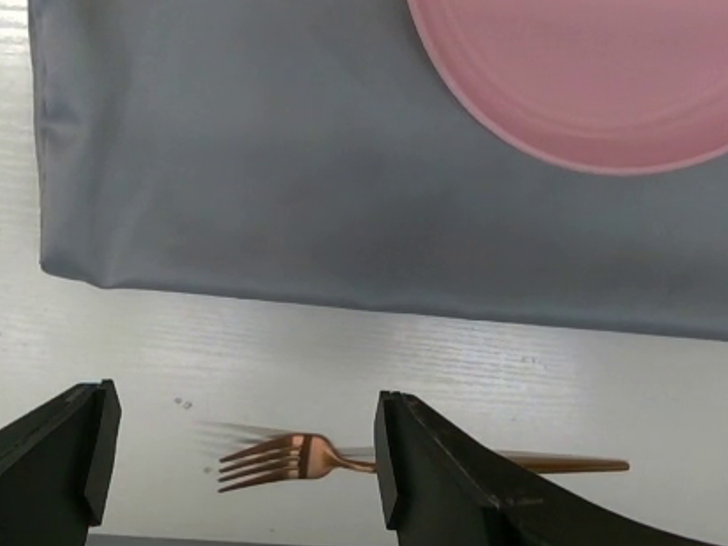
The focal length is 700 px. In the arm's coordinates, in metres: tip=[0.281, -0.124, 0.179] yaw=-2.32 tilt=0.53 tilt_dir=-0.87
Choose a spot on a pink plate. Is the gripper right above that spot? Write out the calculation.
Pink plate: at (619, 34)
Going straight down, the gripper lands at: (233, 234)
Error right in the picture ≈ 0.157 m
Error up in the picture ≈ 0.082 m
Picture right, in the arm's axes = (cos(yaw), sin(yaw)) = (cos(-2.32), sin(-2.32)) = (-0.681, -0.732)
Picture up, in the arm's axes = (-sin(yaw), cos(yaw)) = (0.732, -0.681)
Move = error right × picture right + error up × picture up = 0.157 × (-0.681, -0.732) + 0.082 × (0.732, -0.681) = (-0.047, -0.171) m
Goal = tip + move = (0.281, -0.124) + (-0.047, -0.171) = (0.234, -0.295) m
Distance to move = √((-0.047)² + (-0.171)²) = 0.177 m
Lined up (within 0.02 m)? 0.177 ≥ 0.02, so no
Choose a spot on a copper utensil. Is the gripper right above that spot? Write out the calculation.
Copper utensil: at (298, 453)
Going straight down, the gripper lands at: (233, 234)
Error right in the picture ≈ 0.031 m
Error up in the picture ≈ -0.116 m
Picture right, in the arm's axes = (cos(yaw), sin(yaw)) = (cos(-2.32), sin(-2.32)) = (-0.681, -0.732)
Picture up, in the arm's axes = (-sin(yaw), cos(yaw)) = (0.732, -0.681)
Move = error right × picture right + error up × picture up = 0.031 × (-0.681, -0.732) + (-0.116) × (0.732, -0.681) = (-0.106, 0.056) m
Goal = tip + move = (0.281, -0.124) + (-0.106, 0.056) = (0.175, -0.068) m
Distance to move = √((-0.106)² + 0.056²) = 0.120 m
Lined up (within 0.02 m)? 0.120 ≥ 0.02, so no
